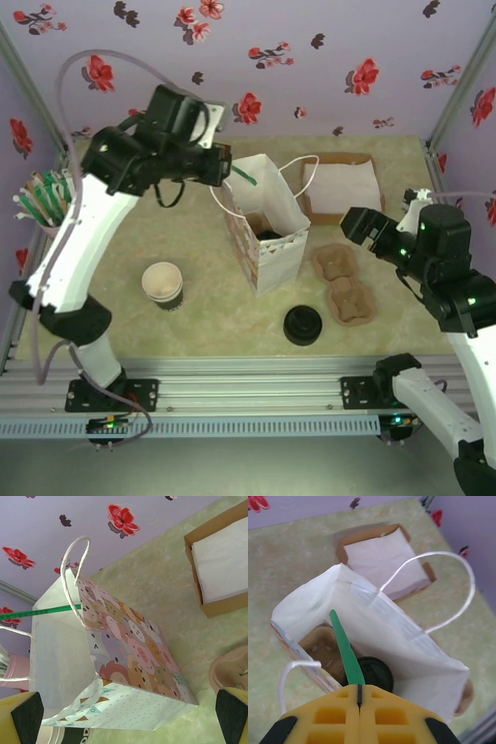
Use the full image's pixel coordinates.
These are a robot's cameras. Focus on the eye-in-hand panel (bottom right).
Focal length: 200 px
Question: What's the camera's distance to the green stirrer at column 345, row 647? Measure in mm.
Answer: 152 millimetres.

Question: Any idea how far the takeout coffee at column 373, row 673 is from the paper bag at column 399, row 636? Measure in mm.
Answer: It's about 96 millimetres.

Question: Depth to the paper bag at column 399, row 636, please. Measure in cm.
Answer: Its depth is about 30 centimetres.

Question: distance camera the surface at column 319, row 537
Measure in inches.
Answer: The camera is 23 inches from the surface at column 319, row 537.

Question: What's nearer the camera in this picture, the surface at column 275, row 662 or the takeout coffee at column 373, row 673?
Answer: Looks like the takeout coffee at column 373, row 673.

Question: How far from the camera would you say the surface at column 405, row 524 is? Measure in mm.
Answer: 690 millimetres, roughly.

